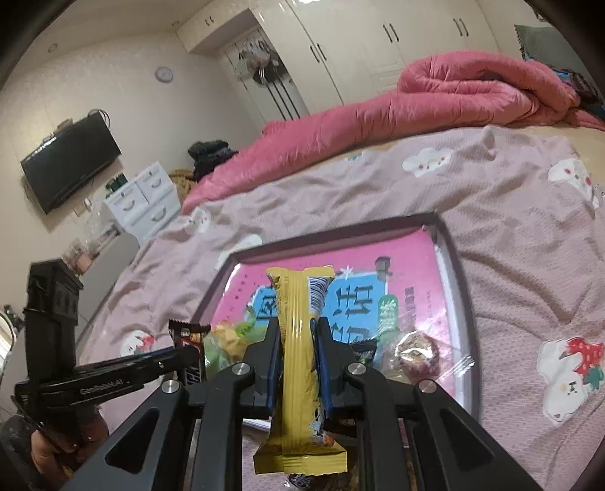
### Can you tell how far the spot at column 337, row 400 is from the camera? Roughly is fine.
Close to 7 cm.

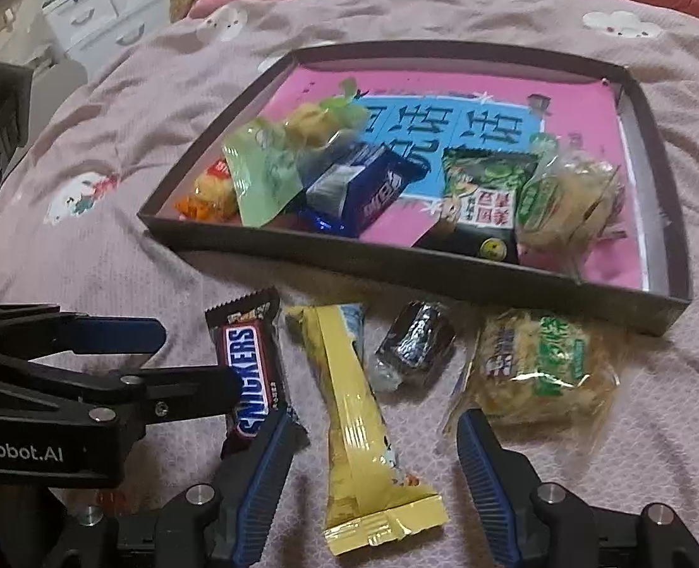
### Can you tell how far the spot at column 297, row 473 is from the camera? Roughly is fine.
Close to 14 cm.

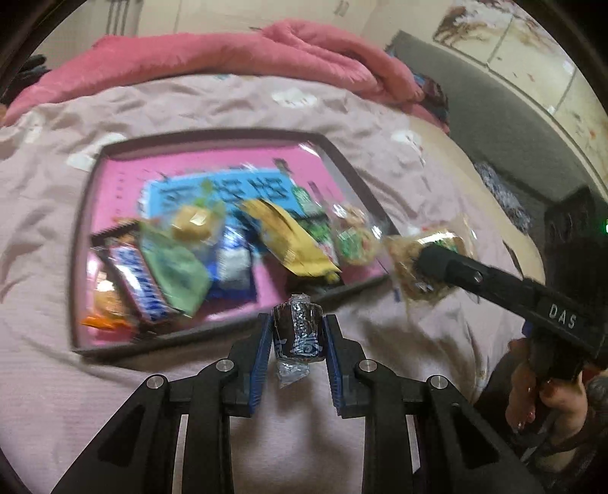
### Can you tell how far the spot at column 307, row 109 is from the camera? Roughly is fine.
Close to 37 cm.

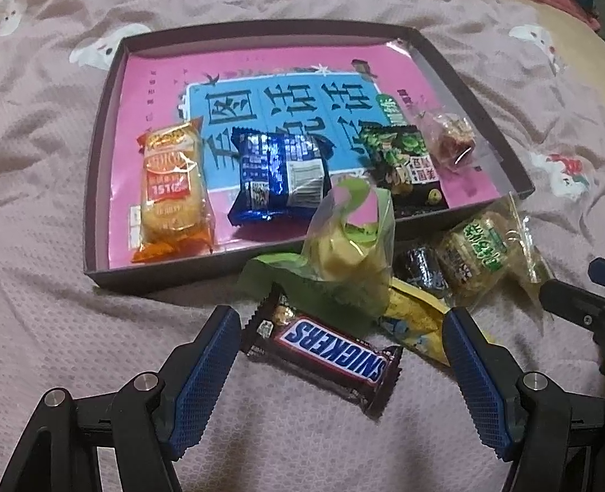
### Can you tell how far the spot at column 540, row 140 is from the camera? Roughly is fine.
Close to 30 cm.

